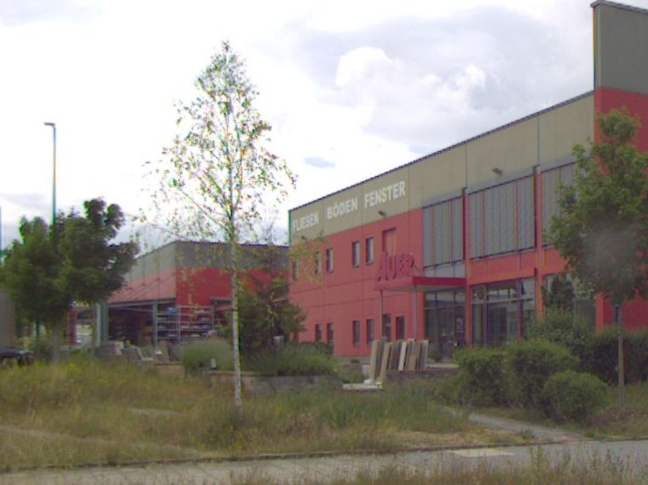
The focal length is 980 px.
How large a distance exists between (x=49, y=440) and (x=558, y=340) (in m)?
13.1

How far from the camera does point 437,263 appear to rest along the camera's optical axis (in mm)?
52593

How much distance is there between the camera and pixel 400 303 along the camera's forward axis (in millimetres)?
56687

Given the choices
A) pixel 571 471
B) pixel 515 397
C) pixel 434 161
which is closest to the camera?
pixel 571 471

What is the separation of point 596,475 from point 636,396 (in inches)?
445

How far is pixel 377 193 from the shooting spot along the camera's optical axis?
59.9 meters

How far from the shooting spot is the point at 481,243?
48227 millimetres

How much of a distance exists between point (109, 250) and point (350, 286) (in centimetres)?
3155

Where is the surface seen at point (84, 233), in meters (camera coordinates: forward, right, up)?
(32.76, -7.34, 0.21)

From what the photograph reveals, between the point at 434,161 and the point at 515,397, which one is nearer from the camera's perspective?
the point at 515,397

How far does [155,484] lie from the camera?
448 inches

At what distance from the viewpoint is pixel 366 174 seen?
61555mm

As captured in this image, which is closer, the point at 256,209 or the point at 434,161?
the point at 256,209

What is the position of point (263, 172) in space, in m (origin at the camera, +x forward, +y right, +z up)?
(17.97, -1.00, 1.17)

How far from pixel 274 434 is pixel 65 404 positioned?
221 inches

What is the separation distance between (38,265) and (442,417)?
24.8 metres

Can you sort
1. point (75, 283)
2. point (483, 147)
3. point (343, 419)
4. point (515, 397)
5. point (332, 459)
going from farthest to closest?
point (483, 147) → point (75, 283) → point (515, 397) → point (343, 419) → point (332, 459)

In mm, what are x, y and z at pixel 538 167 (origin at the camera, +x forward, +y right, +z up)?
(43805, 9642, 3323)

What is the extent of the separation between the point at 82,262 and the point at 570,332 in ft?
52.4

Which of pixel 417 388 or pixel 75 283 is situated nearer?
pixel 417 388

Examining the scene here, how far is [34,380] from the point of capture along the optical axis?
21.1 m

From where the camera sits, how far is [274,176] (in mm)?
18116

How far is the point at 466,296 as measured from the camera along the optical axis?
49531mm
